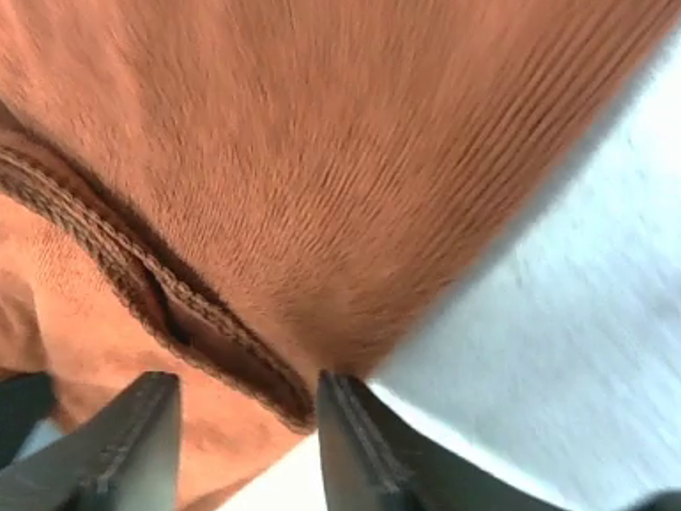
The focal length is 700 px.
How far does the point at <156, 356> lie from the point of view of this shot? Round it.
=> approx. 19 cm
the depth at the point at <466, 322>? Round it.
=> approx. 12 cm
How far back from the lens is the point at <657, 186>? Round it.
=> approx. 9 cm
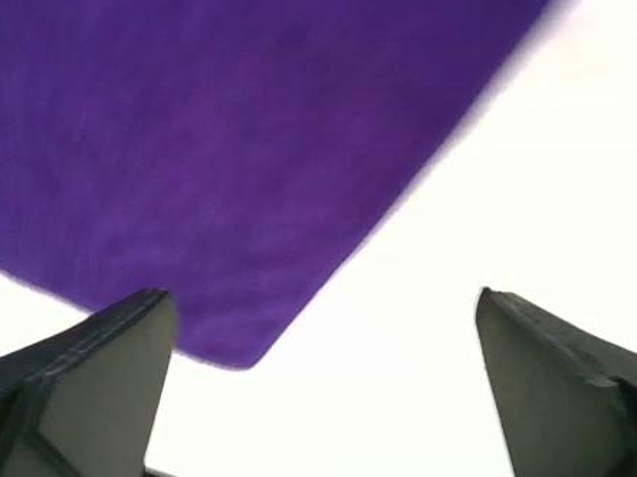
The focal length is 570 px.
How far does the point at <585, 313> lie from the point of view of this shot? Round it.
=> approx. 30 cm
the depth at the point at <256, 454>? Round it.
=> approx. 39 cm
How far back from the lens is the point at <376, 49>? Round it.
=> approx. 22 cm
